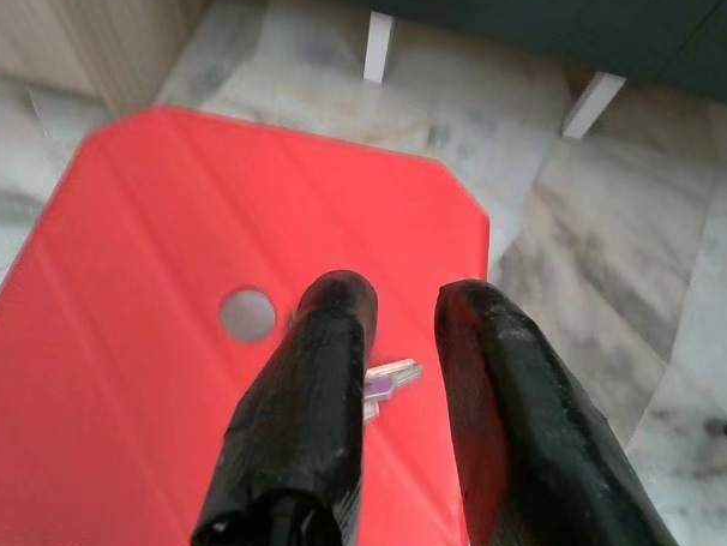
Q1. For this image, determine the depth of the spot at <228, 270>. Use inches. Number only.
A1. 10.3

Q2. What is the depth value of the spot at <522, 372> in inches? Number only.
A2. 2.5

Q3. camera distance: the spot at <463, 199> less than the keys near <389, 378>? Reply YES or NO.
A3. NO

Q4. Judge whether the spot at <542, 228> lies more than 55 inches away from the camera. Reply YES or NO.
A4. NO

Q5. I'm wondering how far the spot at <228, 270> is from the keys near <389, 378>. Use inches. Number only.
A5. 4.1

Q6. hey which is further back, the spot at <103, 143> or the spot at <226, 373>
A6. spot at <103, 143>

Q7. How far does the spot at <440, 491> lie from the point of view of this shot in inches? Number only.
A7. 8.9

